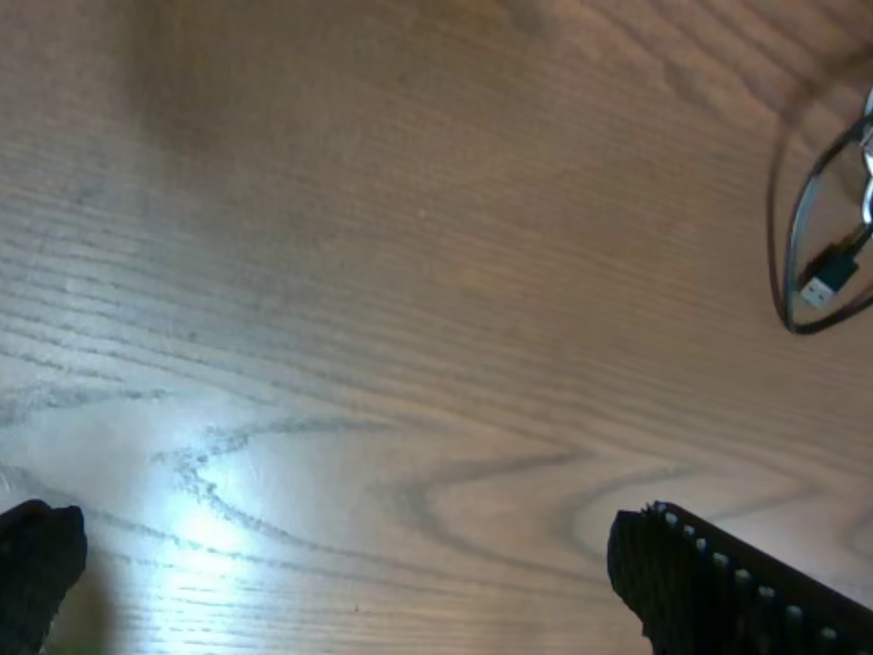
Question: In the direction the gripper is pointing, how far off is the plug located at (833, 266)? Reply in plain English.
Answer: Along where the gripper points, the separation between its tips and the plug located at (833, 266) is 23.2 centimetres.

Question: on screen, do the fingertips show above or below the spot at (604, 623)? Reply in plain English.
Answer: In the photo, the fingertips are above the spot at (604, 623).

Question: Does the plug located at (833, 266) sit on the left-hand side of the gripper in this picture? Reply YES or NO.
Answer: NO.

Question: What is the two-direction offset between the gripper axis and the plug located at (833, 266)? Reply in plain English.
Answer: Aligning the claw with the plug located at (833, 266) in the gripper's frame takes 26.4 centimetres right and 3.8 centimetres down.

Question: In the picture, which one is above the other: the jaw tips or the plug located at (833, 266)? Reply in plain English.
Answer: In the picture, the plug located at (833, 266) is above the jaw tips.

